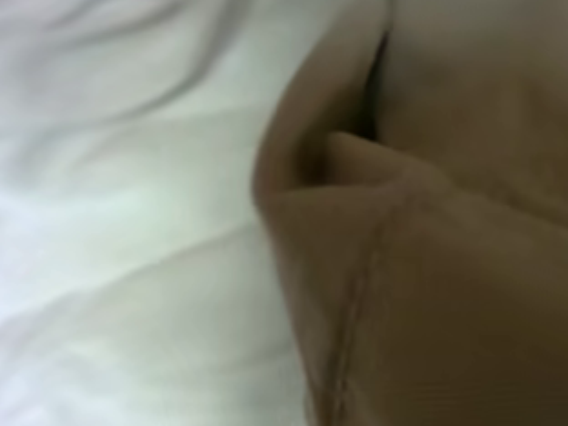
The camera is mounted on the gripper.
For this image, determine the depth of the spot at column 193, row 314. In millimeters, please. Approx. 193 millimeters.
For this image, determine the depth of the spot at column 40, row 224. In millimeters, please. Approx. 192 millimeters.
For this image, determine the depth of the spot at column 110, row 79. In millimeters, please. Approx. 179 millimeters.
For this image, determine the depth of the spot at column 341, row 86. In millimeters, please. Approx. 166 millimeters.
